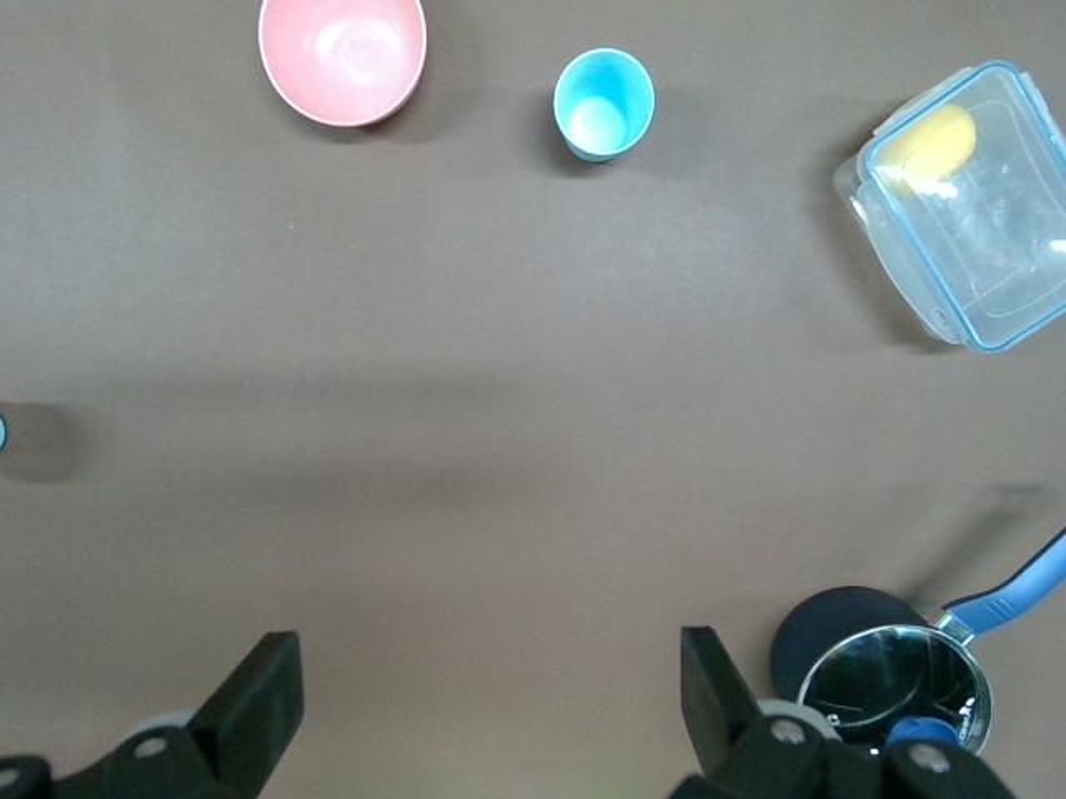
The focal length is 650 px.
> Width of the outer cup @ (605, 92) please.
8.2 cm or so.
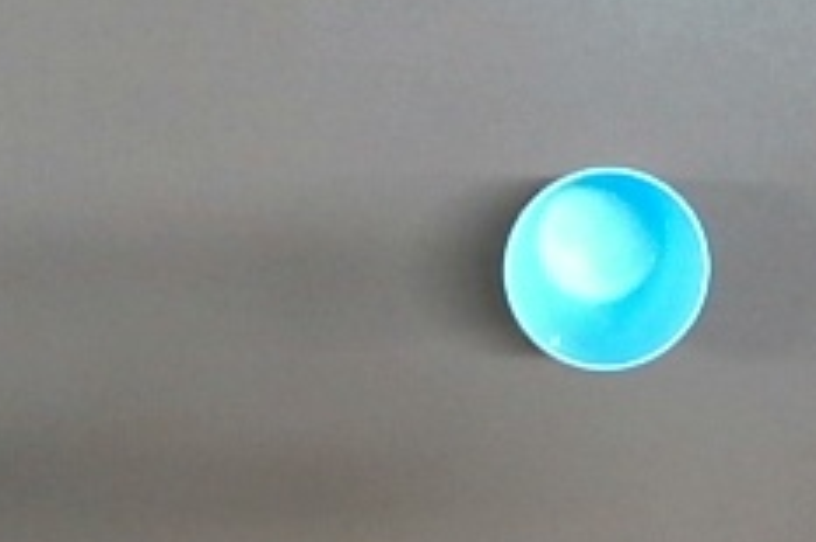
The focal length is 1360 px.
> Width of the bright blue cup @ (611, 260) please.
8.3 cm or so.
